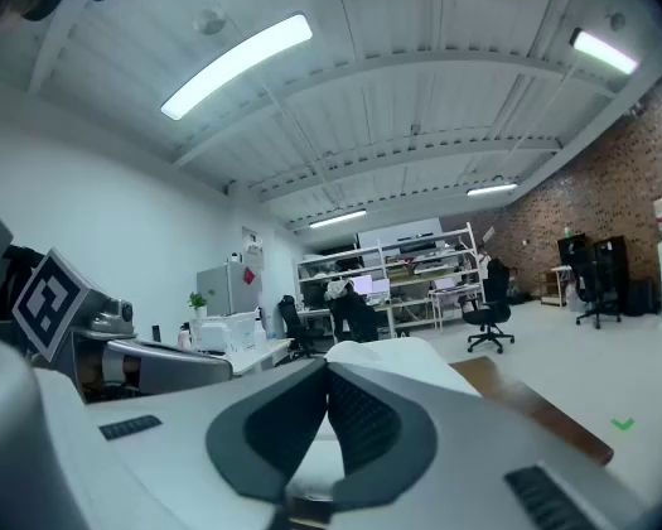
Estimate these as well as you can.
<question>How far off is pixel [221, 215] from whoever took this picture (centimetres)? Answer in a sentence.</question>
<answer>The distance from the camera to pixel [221, 215] is 235.2 centimetres.</answer>
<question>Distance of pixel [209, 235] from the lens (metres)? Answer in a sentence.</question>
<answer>Pixel [209, 235] appears at a camera distance of 2.108 metres.</answer>
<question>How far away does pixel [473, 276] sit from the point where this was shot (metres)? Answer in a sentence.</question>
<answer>Pixel [473, 276] sits 3.684 metres from the camera.</answer>
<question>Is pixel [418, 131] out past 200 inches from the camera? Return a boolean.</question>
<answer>False</answer>
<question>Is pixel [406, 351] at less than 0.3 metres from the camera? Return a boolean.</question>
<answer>False</answer>
